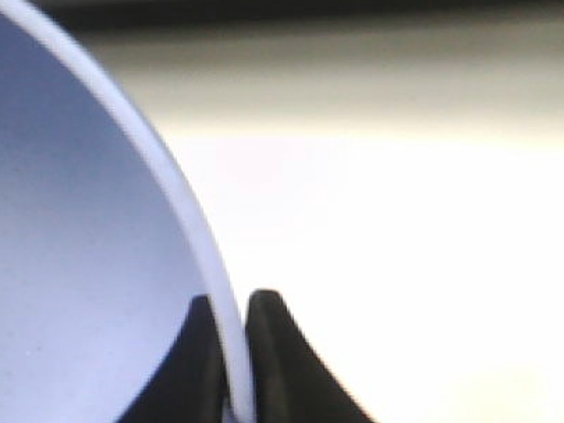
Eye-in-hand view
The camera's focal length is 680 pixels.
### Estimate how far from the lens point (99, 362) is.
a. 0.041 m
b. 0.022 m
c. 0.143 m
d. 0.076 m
c.

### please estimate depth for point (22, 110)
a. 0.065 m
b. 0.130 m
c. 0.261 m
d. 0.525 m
b.

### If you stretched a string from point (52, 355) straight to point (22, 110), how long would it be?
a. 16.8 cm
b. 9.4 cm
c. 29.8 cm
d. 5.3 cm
d.

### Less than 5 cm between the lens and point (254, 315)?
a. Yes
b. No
b.

